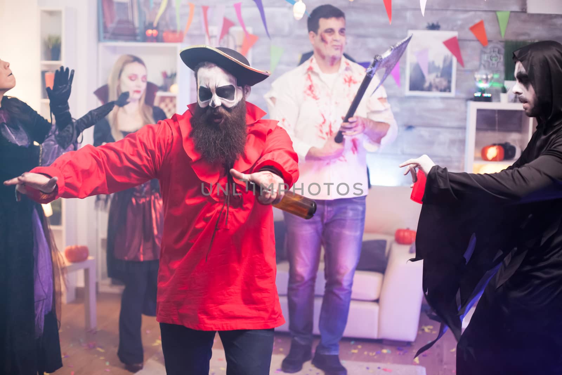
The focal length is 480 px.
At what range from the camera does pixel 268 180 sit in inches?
55.1

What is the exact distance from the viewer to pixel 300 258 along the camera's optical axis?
2645 mm

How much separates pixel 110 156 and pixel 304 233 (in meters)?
1.25

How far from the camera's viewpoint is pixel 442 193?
148cm

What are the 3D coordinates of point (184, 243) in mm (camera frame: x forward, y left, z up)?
(1612, 321, -185)

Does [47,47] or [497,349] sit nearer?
[497,349]

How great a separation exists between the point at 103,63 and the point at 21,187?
1.94m

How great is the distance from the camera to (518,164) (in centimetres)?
170

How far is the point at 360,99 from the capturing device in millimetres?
2594

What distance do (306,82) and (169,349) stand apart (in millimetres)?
1631

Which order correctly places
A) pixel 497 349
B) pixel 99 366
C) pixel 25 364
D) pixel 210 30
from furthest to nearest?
pixel 210 30, pixel 99 366, pixel 25 364, pixel 497 349

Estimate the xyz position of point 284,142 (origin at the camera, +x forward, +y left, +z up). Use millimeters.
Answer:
(1665, -13, 156)

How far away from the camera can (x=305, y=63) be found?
108 inches

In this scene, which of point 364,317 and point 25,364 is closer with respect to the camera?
point 25,364

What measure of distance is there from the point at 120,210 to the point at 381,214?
1.55 m

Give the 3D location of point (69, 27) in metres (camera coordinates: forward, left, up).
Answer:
(2.80, 1.22, 0.92)

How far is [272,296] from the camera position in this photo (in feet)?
5.28

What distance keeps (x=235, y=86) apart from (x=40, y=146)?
109 centimetres

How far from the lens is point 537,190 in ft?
4.61

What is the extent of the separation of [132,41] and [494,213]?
101 inches

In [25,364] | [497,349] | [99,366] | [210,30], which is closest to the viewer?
[497,349]

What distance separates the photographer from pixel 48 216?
2.49 m

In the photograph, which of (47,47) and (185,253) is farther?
(47,47)
